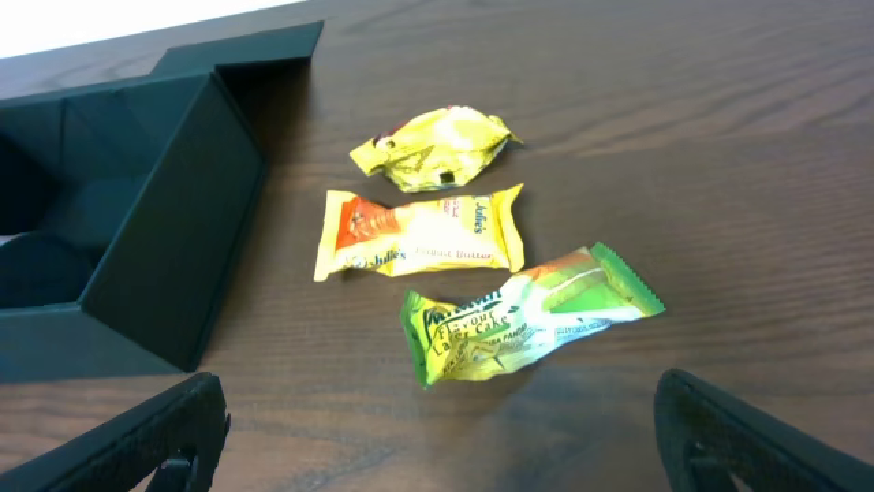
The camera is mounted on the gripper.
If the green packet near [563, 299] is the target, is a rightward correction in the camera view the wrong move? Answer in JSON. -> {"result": "no"}
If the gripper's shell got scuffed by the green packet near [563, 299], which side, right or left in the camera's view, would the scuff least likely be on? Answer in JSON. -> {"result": "left"}
